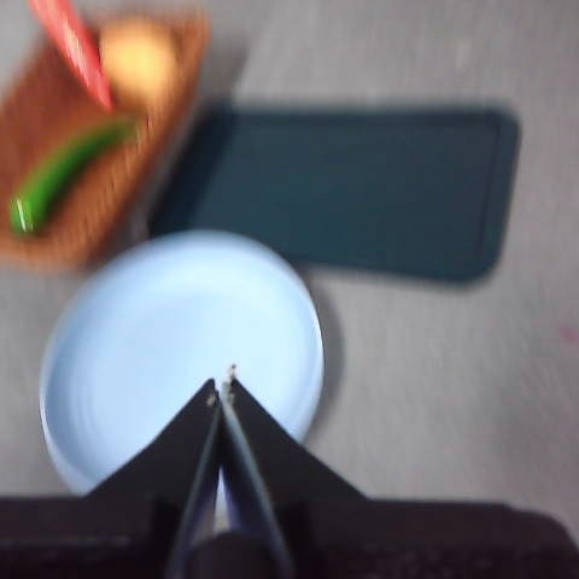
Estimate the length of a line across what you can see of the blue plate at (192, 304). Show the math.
Actual size ≈ 19.8 cm
Opposite edges: (42, 384), (316, 316)
Size in pixels = √((316 - 42)² + (384 - 316)²) = 282 px
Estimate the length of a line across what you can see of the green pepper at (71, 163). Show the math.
Actual size ≈ 13.8 cm
Opposite edges: (11, 226), (113, 120)
Size in pixels = √((113 - 11)² + (226 - 120)²) = 147 px
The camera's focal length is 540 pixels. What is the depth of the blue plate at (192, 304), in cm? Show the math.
Distance from the camera = focal length · actual size / size in pixels = 540 · 19.8 / 282 = 37.9 cm
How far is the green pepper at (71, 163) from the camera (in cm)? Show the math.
Distance from the camera = focal length · actual size / size in pixels = 540 · 13.8 / 147 = 50.7 cm
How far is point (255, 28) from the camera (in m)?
0.56
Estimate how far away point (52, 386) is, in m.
0.39
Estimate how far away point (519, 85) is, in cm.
42.4
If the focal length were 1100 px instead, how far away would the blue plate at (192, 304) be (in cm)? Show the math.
Distance from the camera = focal length · actual size / size in pixels = 1100 · 19.8 / 282 = 77.2 cm
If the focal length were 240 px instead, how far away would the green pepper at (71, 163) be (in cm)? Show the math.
Distance from the camera = focal length · actual size / size in pixels = 240 · 13.8 / 147 = 22.5 cm
